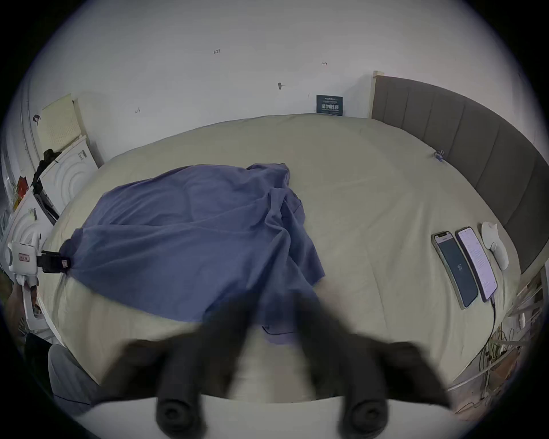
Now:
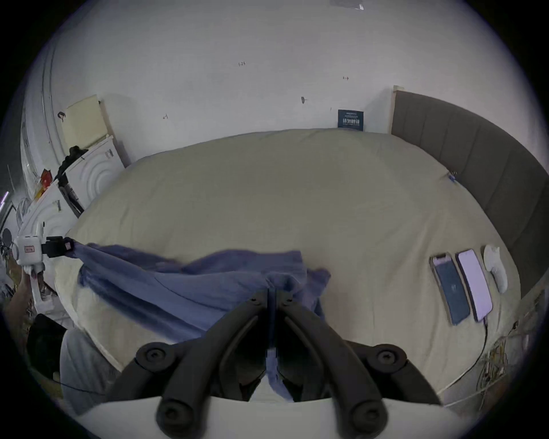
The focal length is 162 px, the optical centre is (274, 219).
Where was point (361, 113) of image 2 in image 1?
[340, 98]
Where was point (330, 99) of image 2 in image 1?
[308, 85]
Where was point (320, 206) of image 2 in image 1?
[305, 184]
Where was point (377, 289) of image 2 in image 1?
[382, 274]
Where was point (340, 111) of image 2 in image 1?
[318, 97]
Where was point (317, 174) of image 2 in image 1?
[297, 153]
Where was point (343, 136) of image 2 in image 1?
[324, 120]
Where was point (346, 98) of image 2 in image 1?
[325, 84]
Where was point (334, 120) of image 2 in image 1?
[313, 105]
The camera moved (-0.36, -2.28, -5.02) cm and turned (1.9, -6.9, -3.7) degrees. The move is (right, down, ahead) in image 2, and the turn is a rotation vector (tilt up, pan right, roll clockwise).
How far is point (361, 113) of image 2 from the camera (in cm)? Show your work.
Same point in image 1: (340, 98)
Lens distortion: too large to triangulate
Depth by eye ≈ 80.6 cm
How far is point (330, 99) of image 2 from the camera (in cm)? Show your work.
Same point in image 1: (308, 85)
Lens distortion: too large to triangulate
Depth by eye ≈ 78.1 cm
